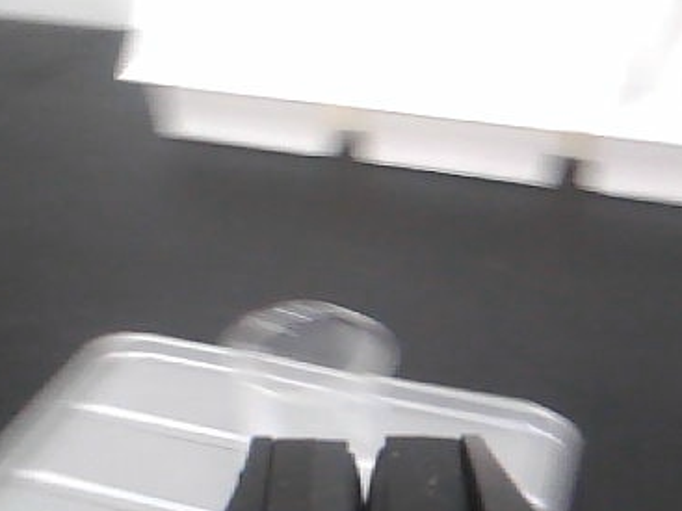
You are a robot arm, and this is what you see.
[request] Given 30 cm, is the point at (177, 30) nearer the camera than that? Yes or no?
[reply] No
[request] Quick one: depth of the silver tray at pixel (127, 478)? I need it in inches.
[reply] About 15.5 in.
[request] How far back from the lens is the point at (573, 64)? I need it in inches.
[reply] 22.6 in, roughly.
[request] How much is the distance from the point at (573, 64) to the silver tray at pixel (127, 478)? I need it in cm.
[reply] 36.8 cm
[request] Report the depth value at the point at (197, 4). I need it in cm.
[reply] Depth: 69.6 cm.
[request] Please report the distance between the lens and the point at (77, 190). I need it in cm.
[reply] Its depth is about 63.1 cm.
